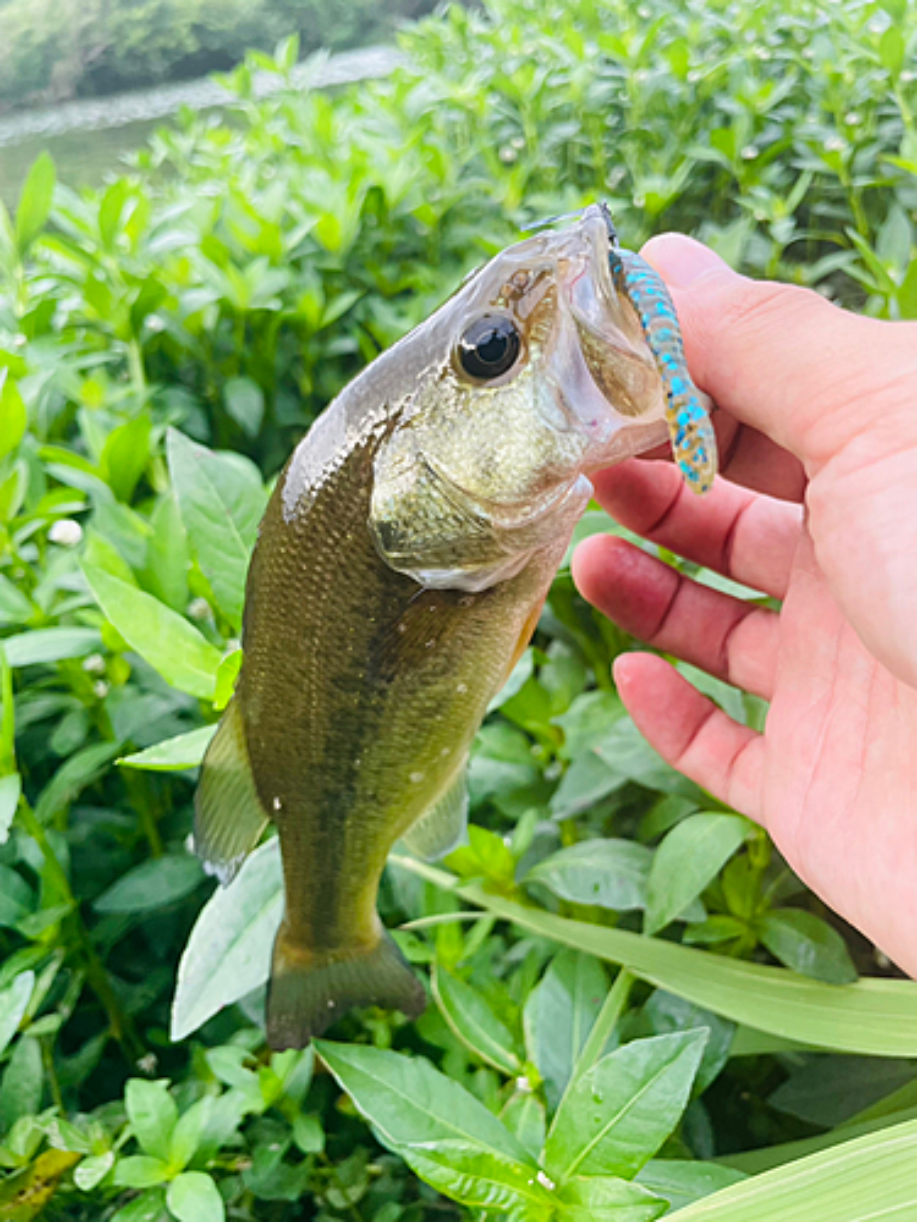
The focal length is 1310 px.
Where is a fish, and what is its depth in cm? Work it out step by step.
Location: (421, 587)
Edges: (267, 1035), (597, 206)
Size in the image = √((597 − 267)² + (1035 − 206)²) = 892 px
Actual size ≈ 23.1 cm
Distance = focal length × actual size ÷ size in the image = 1310 × 23.1 ÷ 892 = 33.9 cm
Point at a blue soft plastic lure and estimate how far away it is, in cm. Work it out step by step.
Location: (668, 362)
Edges: (605, 206), (710, 487)
Size in the image = √((710 − 605)² + (487 − 206)²) = 300 px
Actual size ≈ 6.5 cm
Distance = focal length × actual size ÷ size in the image = 1310 × 6.5 ÷ 300 = 28.4 cm
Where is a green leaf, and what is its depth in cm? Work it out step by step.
Location: (416, 1103)
Edges: (316, 1049), (536, 1169)
Size in the image = √((536 − 316)² + (1169 − 1049)²) = 251 px
Actual size ≈ 6.6 cm
Distance = focal length × actual size ÷ size in the image = 1310 × 6.6 ÷ 251 = 34.4 cm
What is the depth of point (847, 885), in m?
0.365
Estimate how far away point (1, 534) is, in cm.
44.1
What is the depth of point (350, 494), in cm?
33.3
